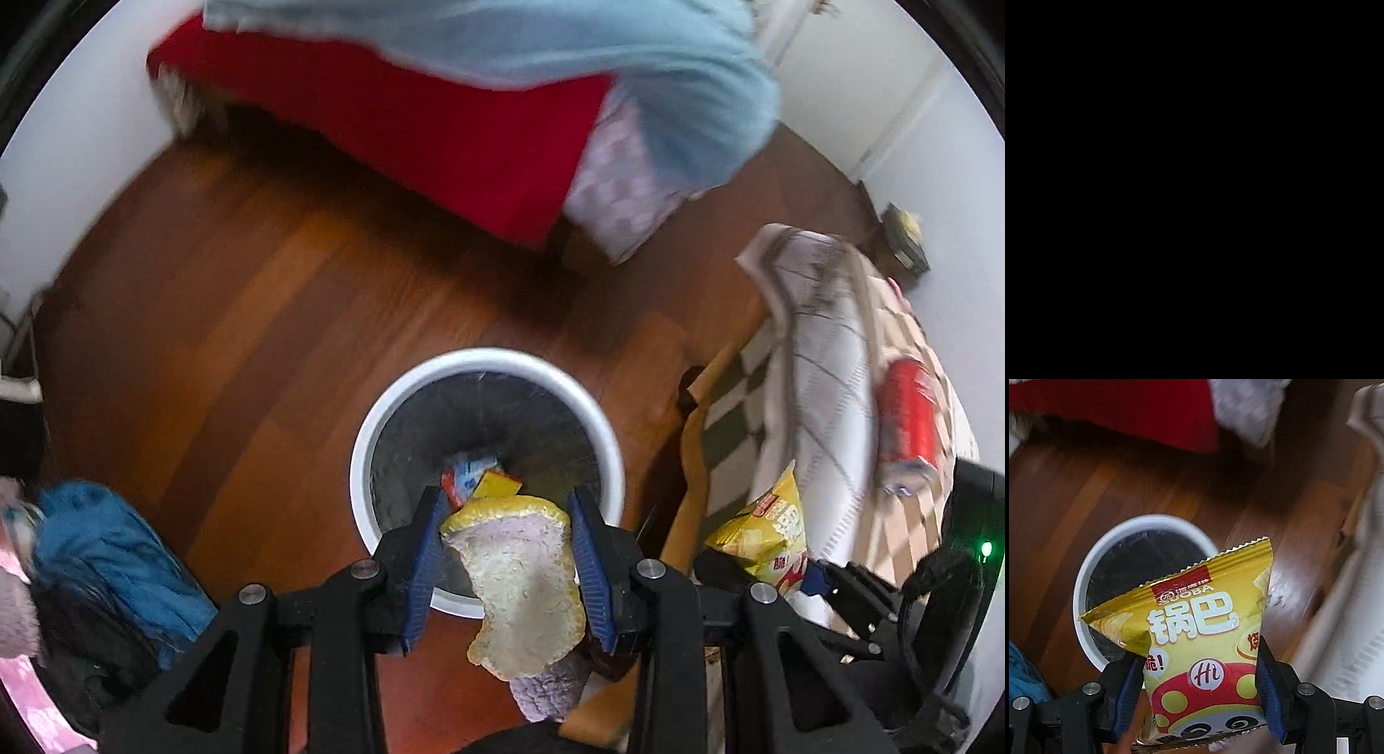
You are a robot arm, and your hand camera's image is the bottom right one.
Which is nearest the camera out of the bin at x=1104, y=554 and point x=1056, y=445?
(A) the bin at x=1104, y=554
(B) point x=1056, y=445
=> (A)
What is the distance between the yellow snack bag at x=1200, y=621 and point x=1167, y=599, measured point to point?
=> 1.6 cm
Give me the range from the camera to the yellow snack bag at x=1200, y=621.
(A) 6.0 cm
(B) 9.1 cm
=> (B)
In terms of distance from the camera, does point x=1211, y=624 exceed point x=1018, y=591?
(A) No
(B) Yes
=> (A)
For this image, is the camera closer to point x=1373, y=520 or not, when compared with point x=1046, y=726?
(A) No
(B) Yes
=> (A)
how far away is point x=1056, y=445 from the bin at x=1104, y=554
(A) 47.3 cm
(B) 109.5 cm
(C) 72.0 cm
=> (B)
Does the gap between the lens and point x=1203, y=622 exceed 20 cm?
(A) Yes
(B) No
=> (B)
